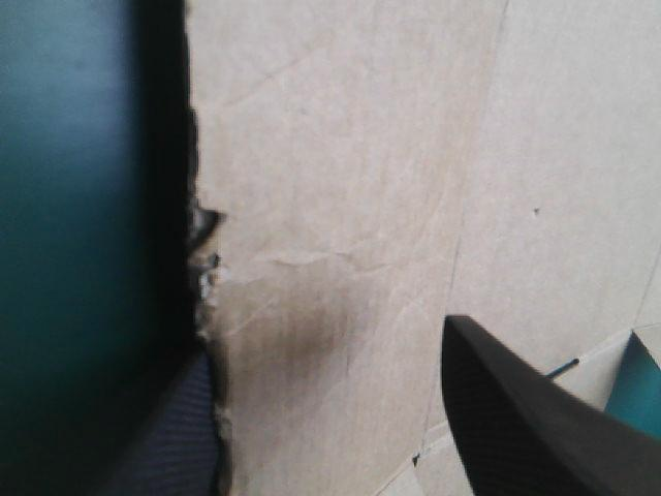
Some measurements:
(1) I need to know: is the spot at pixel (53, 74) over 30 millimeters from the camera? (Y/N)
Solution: Y
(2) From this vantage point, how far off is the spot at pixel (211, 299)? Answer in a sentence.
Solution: The spot at pixel (211, 299) appears at a camera distance of 10.0 centimeters.
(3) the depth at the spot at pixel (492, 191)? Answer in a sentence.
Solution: In camera coordinates, the spot at pixel (492, 191) has a depth of 16.6 centimeters.
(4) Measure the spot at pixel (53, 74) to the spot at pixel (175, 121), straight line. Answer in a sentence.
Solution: A straight line from the spot at pixel (53, 74) to the spot at pixel (175, 121) would be 2.0 centimeters long.
